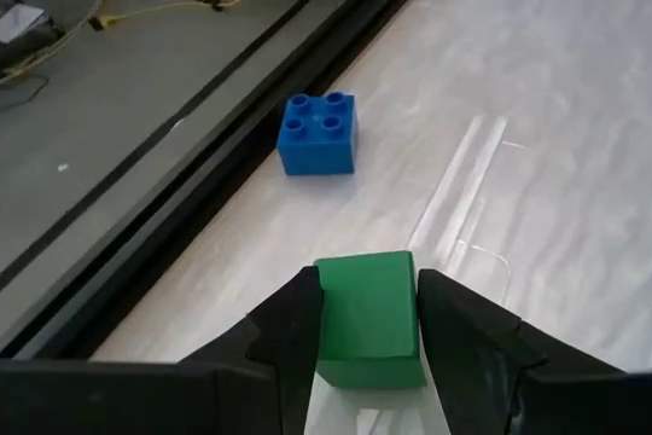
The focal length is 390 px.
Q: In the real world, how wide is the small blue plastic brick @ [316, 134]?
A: 0.033 m
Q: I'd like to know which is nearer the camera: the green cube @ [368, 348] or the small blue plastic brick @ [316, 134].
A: The green cube
